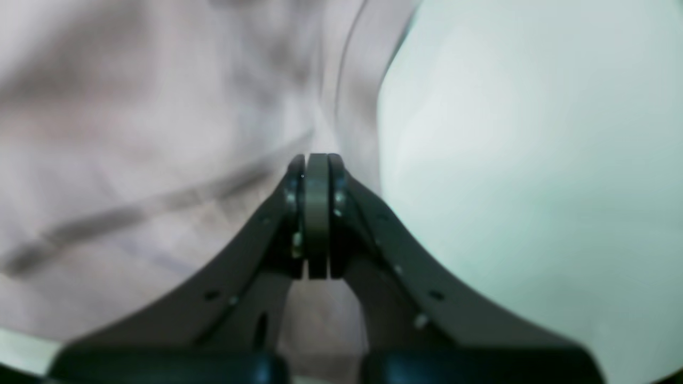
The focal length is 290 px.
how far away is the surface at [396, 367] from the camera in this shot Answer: approx. 0.038 m
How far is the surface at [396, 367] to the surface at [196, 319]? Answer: approx. 0.036 m
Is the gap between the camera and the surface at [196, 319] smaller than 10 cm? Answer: yes
